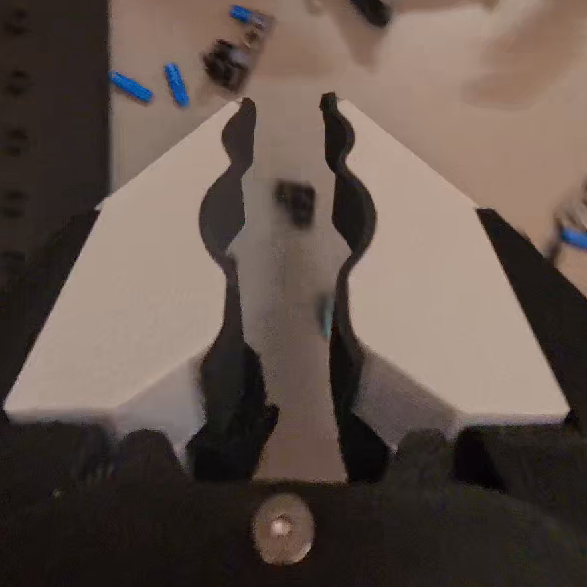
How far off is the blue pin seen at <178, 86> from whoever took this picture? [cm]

Roughly 19.1 centimetres

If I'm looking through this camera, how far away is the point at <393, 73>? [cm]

Roughly 19.3 centimetres

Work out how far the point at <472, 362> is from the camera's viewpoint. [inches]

Roughly 2.9 inches

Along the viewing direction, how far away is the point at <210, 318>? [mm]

Roughly 77 millimetres

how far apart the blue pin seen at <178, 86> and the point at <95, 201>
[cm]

Roughly 5.2 centimetres

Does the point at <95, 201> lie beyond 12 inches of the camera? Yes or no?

No

